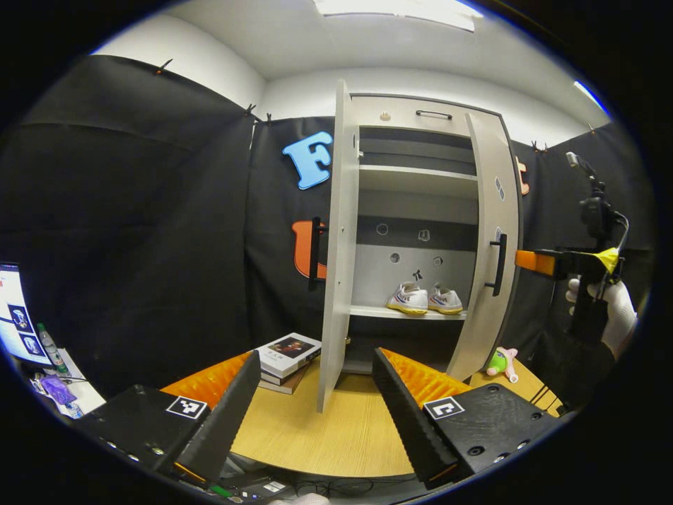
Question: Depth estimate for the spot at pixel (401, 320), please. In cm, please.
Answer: Close to 81.1 centimeters.

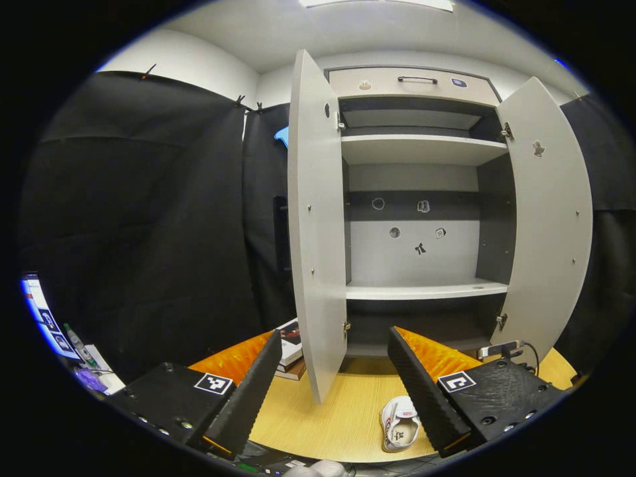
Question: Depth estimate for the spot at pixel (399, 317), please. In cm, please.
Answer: Close to 64.6 centimeters.

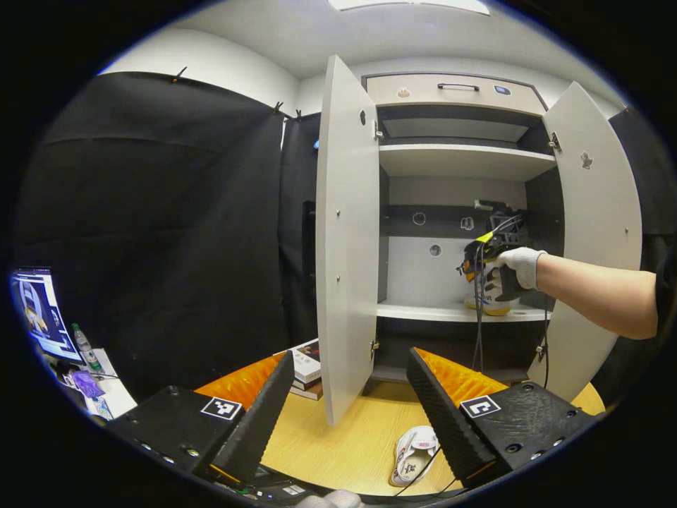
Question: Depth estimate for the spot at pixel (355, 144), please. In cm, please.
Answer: Close to 32.6 centimeters.

